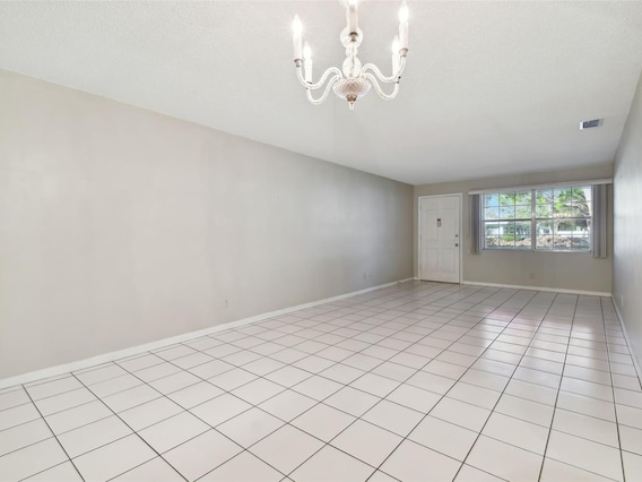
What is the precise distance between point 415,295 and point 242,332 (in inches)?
138

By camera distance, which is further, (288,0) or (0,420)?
(0,420)

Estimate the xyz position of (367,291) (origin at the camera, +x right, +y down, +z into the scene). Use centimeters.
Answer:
(97, 104, 655)

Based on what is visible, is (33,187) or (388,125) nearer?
(33,187)

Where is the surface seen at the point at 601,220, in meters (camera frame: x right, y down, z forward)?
(5.08, -0.38, 5.67)

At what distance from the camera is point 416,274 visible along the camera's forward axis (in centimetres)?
820

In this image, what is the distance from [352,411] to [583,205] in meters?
6.37

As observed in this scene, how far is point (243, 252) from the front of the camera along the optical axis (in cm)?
426

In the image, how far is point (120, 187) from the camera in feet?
10.4

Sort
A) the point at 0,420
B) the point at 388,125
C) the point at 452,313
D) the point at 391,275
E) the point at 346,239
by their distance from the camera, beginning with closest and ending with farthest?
1. the point at 0,420
2. the point at 388,125
3. the point at 452,313
4. the point at 346,239
5. the point at 391,275

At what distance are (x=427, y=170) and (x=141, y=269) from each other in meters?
5.24

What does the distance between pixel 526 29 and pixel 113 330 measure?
4153mm

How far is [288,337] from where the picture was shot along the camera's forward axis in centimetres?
373

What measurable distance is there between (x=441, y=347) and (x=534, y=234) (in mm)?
4649

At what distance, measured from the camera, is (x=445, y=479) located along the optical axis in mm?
1535

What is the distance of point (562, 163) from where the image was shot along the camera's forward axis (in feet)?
18.6

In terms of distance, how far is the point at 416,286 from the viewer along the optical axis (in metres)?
7.11

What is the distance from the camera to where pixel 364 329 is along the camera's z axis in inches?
158

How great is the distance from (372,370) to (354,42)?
2459 mm

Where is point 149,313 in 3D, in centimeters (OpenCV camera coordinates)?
(-179, 77, 336)

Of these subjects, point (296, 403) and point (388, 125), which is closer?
point (296, 403)

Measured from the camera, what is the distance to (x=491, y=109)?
331cm

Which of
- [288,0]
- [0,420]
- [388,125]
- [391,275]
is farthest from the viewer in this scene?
[391,275]
